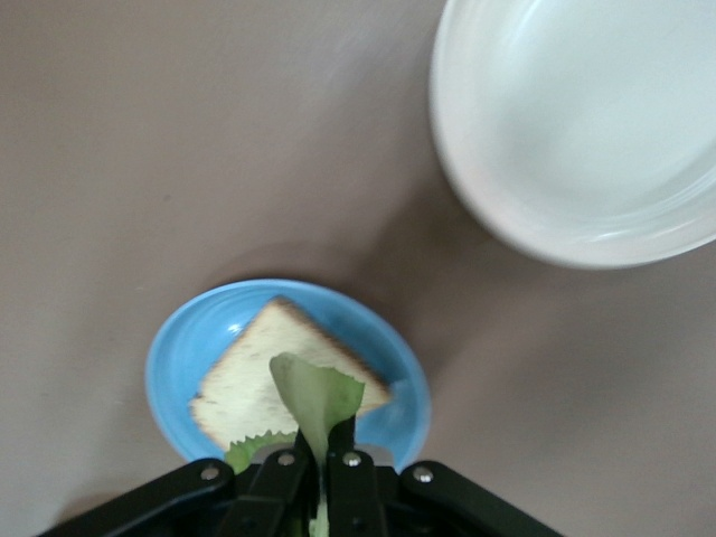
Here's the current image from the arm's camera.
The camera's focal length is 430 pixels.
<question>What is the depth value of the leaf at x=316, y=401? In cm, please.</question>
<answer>Close to 14.3 centimeters.</answer>
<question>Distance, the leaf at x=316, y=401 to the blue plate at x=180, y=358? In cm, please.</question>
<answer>The distance is about 20.4 centimeters.</answer>
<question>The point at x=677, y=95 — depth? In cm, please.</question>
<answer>I'd say 22.6 centimeters.</answer>
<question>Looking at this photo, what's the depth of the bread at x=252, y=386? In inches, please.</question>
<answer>Approximately 12.1 inches.</answer>
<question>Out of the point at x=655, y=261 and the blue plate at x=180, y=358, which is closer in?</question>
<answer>The closer one is the point at x=655, y=261.</answer>
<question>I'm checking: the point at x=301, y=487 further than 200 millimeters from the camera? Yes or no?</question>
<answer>no</answer>
